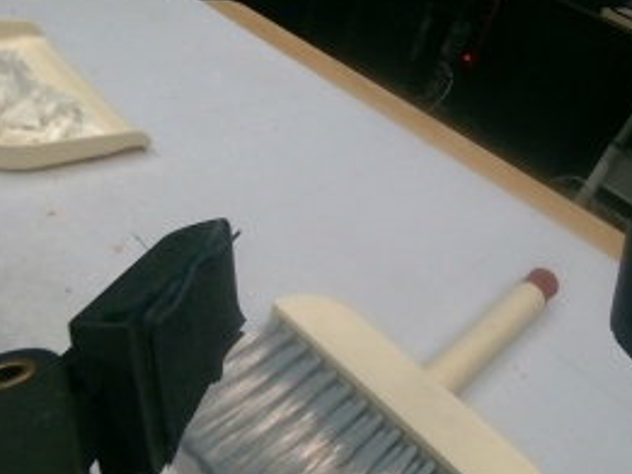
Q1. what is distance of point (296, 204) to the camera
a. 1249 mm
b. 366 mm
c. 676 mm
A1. b. 366 mm

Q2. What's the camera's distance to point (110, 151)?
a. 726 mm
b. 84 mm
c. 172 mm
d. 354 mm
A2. d. 354 mm

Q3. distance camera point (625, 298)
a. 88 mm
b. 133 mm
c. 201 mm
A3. a. 88 mm

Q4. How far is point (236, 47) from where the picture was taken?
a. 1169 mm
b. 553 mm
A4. b. 553 mm

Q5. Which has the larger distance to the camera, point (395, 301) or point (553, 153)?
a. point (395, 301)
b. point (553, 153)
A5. b. point (553, 153)

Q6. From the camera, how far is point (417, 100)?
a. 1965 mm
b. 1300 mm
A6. a. 1965 mm

